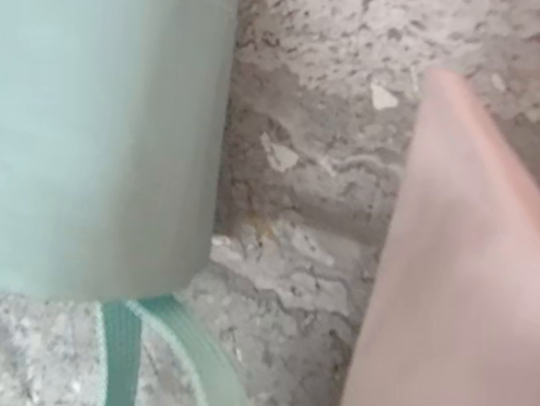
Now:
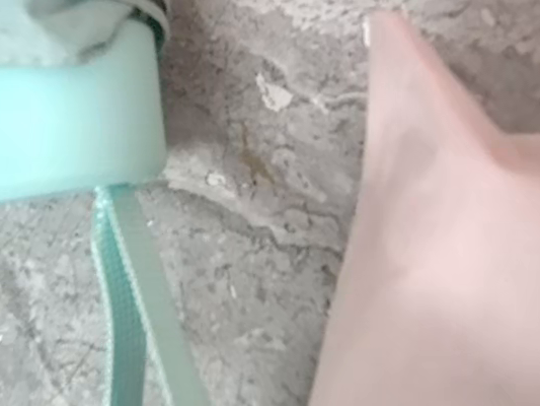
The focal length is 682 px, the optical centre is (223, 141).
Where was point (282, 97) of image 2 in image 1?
[287, 158]
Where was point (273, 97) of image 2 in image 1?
[278, 158]
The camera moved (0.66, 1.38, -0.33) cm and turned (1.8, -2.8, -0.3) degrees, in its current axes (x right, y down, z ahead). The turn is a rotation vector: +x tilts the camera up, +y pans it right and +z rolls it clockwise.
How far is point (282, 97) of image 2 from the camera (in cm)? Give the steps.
Same point in image 1: (287, 158)
Lens distortion: small
Corrected for the turn = (287, 158) rotated by (-1.8, 2.8, 0.3) degrees = (321, 180)
Disparity in y = 180 − 97 = 83 px
Pixels from centre = 180 − 141 = 39 px
Depth = (focal length × move down − pixels from centre × move ahead) / disparity = (682 × 1.38 − 39 × (-0.33)) / 83 = (941.16 − (-12.87)) / 83 = 954.03 / 83 = 11.5 cm
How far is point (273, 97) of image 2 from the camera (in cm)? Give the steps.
Same point in image 1: (278, 158)
Lens distortion: small
Corrected for the turn = (278, 158) rotated by (-1.8, 2.8, 0.3) degrees = (312, 180)
Disparity in y = 180 − 97 = 83 px
Pixels from centre = 180 − 141 = 39 px
Depth = (focal length × move down − pixels from centre × move ahead) / disparity = (682 × 1.38 − 39 × (-0.33)) / 83 = (941.16 − (-12.87)) / 83 = 954.03 / 83 = 11.5 cm
